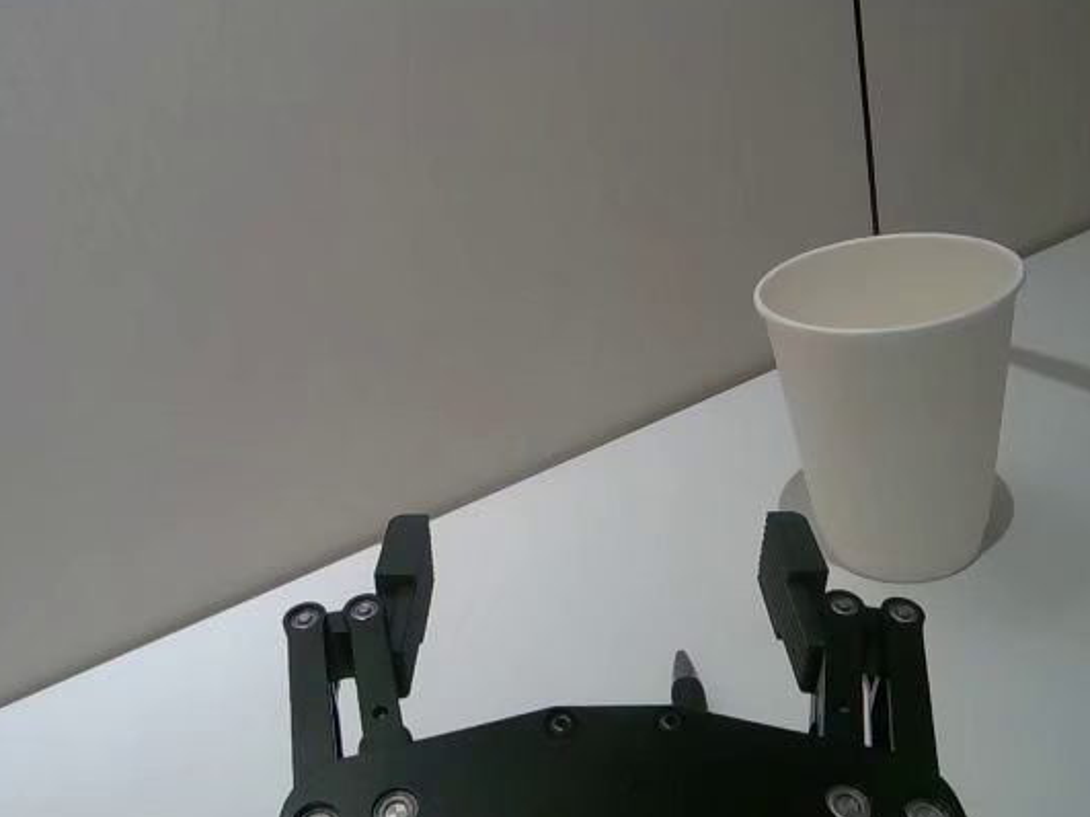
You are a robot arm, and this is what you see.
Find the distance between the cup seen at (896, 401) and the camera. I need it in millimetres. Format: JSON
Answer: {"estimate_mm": 259}
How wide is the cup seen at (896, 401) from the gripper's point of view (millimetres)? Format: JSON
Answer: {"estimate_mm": 75}
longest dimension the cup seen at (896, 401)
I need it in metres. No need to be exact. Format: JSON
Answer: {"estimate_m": 0.13}
